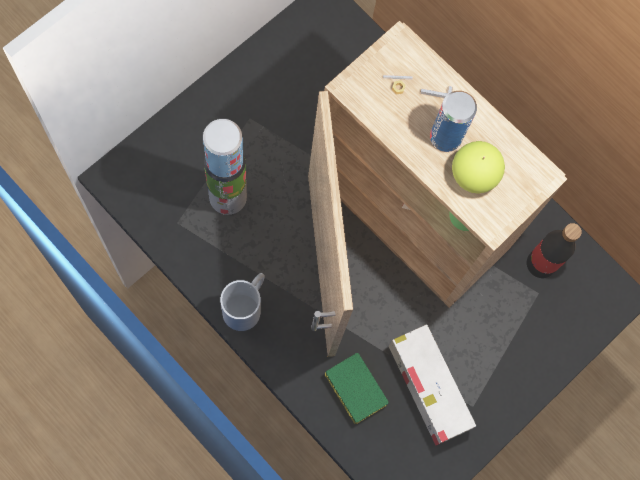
Length of the box at x=431, y=385? A rough figure will do.
0.2 m
Looking at this photo, what's the depth of the bottle at x=553, y=251? A rough figure will do.
2.1 m
0.04 m: is the box at x=431, y=385 wider than that? Write 1 for yes and 0 for no.
1
Okay, and how long is the sponge at x=356, y=388? A rough figure will do.
0.1 m
